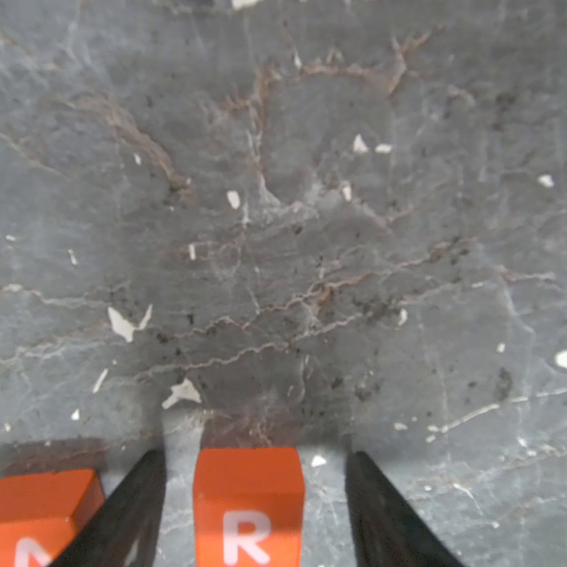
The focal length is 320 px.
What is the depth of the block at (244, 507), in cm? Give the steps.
True size ≈ 2.8 cm
Edges: (193, 507), (303, 507)
Apparent size = 303 - 193 = 110 px
Depth = focal length · true size / apparent size = 320 · 2.8 / 110 = 8.1 cm
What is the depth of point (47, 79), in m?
0.07
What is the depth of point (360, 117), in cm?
7.2
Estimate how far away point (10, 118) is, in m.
0.07
